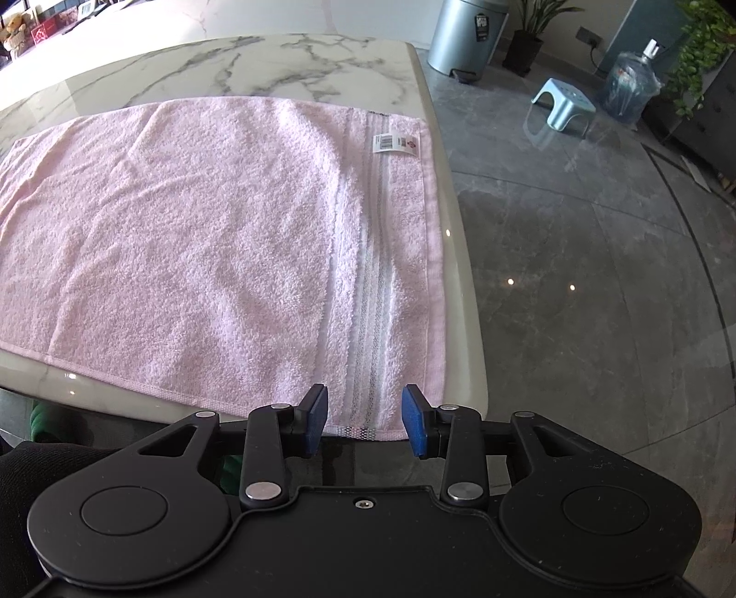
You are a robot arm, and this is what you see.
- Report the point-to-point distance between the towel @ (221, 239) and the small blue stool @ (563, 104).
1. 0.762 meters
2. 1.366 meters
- 2
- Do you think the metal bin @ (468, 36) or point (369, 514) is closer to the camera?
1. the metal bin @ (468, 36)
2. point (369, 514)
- 2
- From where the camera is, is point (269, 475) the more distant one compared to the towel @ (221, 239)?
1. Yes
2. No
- 2
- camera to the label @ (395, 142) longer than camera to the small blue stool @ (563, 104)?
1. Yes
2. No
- 2
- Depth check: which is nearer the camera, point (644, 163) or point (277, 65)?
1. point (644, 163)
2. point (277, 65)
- 2
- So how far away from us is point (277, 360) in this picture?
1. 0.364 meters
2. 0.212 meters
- 2
